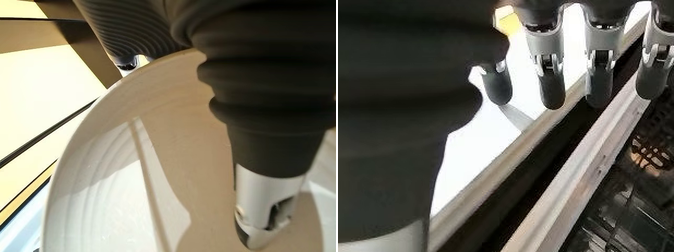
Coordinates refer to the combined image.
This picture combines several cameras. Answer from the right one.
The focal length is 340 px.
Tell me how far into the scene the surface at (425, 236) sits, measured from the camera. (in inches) 2.8 inches
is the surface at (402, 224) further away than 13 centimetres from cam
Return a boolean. false
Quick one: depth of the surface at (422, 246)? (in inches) 2.8 inches
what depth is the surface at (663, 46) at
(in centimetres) 14.6 centimetres
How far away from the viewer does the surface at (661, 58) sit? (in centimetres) 15.4 centimetres
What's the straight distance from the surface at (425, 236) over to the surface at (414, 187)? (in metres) 0.014 metres
